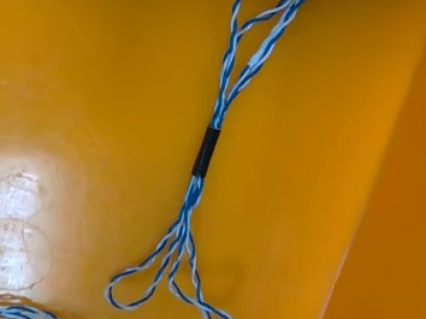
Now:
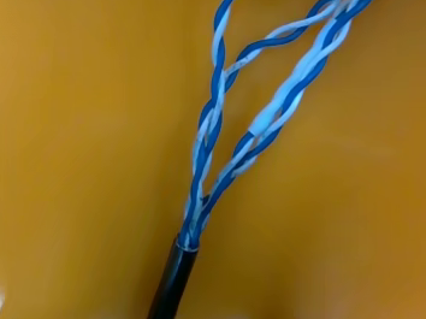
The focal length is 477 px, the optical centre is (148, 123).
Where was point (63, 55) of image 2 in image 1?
[155, 25]
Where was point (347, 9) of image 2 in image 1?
[295, 3]
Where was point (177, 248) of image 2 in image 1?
[210, 128]
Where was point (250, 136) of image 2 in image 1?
[248, 67]
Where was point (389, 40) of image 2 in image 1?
[315, 19]
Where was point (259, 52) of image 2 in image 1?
[252, 25]
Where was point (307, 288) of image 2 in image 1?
[276, 153]
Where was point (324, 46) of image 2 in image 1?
[284, 21]
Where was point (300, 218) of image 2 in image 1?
[272, 113]
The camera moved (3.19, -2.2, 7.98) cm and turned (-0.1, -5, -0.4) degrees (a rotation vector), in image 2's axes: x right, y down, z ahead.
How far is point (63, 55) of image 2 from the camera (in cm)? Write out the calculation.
Same point in image 1: (155, 25)
Lens distortion: small
Without the rotation = (155, 25) rotated by (0.1, 5, 0.4) degrees = (197, 24)
Parallax in x = 197 - 63 = 134 px
Pixels from centre = 197 - 148 = 49 px
Depth = (focal length * move right - pixels from centre * move ahead) / parallax = (477 * 3.19 - 49 * 7.98) / 134 = (1521.63 - 391.02) / 134 = 1130.61 / 134 = 8.4 cm
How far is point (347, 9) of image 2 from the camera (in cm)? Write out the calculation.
Same point in image 1: (295, 3)
Lens distortion: small
Without the rotation = (295, 3) rotated by (0.1, 5, 0.4) degrees = (343, 0)
Parallax in y = 0 - 9 = -9 px, too small to triangulate
Estimated depth ~ 8.0 cm
